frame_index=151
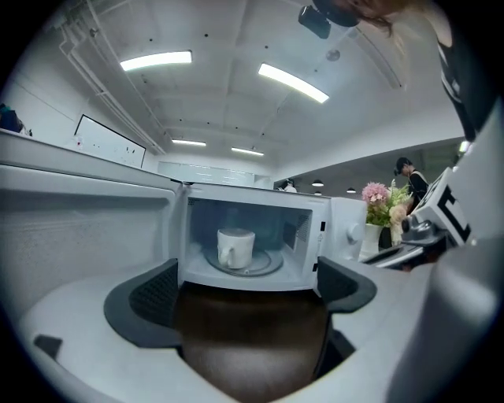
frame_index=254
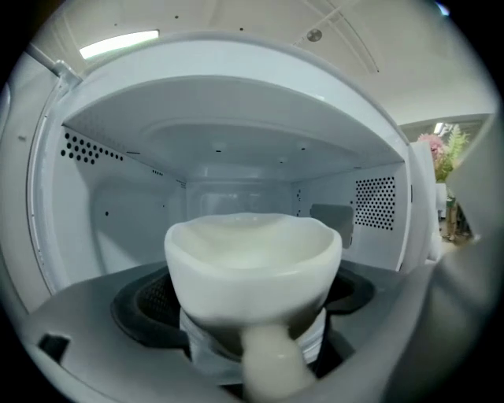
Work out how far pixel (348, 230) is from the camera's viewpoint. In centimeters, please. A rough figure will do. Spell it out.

Sixteen centimetres.

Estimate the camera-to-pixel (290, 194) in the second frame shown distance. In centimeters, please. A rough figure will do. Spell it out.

Thirty-two centimetres.

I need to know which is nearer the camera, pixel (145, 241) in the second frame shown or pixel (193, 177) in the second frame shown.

Pixel (145, 241) in the second frame shown.

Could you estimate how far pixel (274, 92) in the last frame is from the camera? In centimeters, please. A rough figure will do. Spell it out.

Four centimetres.

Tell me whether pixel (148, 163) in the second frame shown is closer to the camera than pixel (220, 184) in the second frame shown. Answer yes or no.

Yes.

